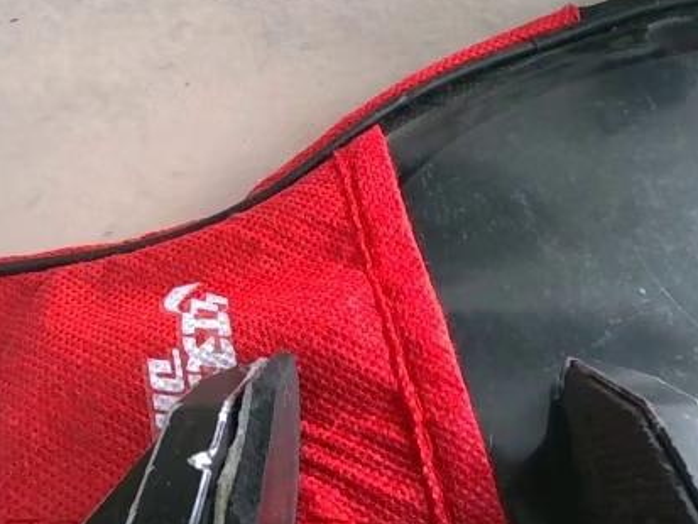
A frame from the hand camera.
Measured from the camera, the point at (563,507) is 95 mm away.
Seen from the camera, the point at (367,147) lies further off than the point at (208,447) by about 50 mm.
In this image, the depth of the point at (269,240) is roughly 114 mm.
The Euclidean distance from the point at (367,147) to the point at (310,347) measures 39 mm.
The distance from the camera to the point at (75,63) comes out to 162 mm.
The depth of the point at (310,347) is 101 mm.
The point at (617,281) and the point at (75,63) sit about 132 mm from each other.
